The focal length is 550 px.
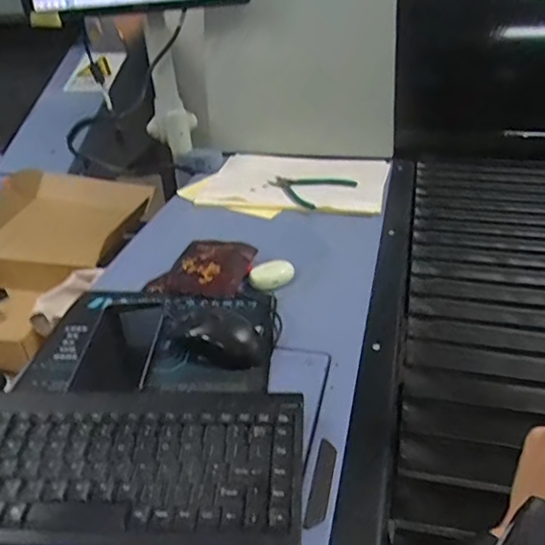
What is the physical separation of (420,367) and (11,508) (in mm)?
385

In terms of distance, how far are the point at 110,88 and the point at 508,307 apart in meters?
1.450

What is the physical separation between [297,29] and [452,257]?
605mm

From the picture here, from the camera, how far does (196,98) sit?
1.096m

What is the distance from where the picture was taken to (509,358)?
565mm

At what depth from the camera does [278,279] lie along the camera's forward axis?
0.741 metres

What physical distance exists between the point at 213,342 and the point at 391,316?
214 millimetres

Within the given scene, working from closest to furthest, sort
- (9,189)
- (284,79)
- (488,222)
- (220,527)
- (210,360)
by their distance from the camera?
(220,527), (210,360), (488,222), (284,79), (9,189)

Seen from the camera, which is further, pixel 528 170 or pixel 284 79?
pixel 284 79

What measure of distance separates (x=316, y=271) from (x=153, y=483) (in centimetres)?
39.6

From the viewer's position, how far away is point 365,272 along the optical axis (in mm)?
701

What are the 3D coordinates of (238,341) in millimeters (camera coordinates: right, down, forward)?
(-35, 71, 569)

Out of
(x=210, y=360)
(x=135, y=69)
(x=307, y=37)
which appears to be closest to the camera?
(x=210, y=360)

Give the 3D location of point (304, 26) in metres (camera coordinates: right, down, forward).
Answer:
(0.062, -0.478, 1.072)

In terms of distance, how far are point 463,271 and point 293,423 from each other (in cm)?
36.0

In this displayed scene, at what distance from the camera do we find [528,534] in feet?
0.911

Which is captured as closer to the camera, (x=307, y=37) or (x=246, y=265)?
(x=246, y=265)

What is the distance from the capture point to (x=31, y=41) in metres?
1.725

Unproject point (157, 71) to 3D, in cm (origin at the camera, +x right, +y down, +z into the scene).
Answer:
(-20.9, -36.6, 100.6)

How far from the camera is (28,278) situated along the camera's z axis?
1.228 meters

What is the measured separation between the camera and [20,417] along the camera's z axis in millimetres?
482

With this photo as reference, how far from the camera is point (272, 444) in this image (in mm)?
449
